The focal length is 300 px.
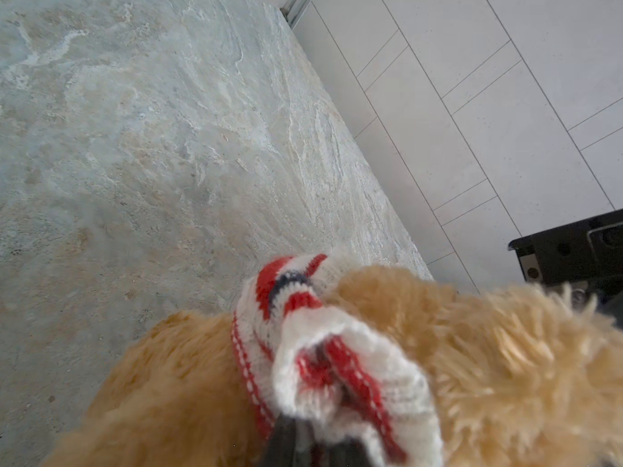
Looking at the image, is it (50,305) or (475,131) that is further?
(475,131)

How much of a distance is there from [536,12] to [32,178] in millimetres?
720

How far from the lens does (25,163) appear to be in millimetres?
265

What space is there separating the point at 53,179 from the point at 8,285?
0.313 feet

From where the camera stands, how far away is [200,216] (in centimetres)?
35.1

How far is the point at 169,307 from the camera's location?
0.287m

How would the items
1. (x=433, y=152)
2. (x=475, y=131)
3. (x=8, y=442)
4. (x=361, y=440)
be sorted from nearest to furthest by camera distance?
1. (x=361, y=440)
2. (x=8, y=442)
3. (x=475, y=131)
4. (x=433, y=152)

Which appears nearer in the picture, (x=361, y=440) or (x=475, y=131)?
(x=361, y=440)

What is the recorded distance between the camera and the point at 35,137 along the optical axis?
0.279 meters

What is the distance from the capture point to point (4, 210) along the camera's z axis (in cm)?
24.1

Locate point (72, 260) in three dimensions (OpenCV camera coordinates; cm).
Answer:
(-20.1, 2.2, 25.5)

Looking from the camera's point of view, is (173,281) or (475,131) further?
(475,131)

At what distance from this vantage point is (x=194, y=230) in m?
0.338

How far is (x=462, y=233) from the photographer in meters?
0.667

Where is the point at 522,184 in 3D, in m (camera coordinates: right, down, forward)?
(0.403, -0.085, 0.583)

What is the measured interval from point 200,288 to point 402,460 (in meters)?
0.285

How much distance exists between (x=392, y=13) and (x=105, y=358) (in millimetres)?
729

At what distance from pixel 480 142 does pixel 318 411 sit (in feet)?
2.171

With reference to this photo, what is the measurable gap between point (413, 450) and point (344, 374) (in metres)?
0.021

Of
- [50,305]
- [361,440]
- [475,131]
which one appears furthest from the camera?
[475,131]

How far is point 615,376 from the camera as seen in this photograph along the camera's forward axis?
7.4cm

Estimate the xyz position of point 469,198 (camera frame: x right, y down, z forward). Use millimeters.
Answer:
(332, -66, 641)

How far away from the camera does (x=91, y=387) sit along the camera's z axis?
0.226m
